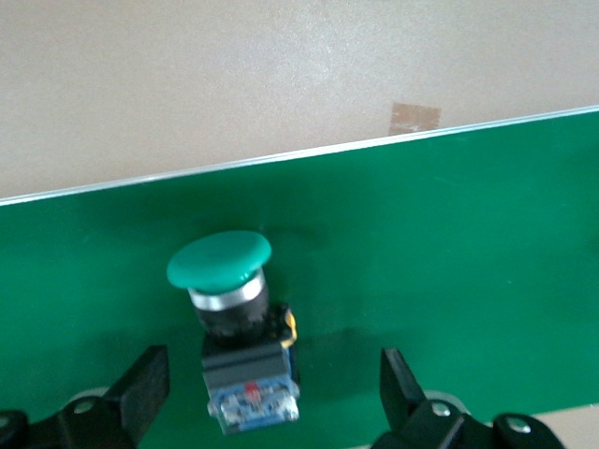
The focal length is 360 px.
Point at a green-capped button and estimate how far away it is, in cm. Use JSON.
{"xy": [221, 261], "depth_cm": 14.2}
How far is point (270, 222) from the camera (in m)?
0.15
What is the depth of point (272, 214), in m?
0.15
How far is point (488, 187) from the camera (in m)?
0.15
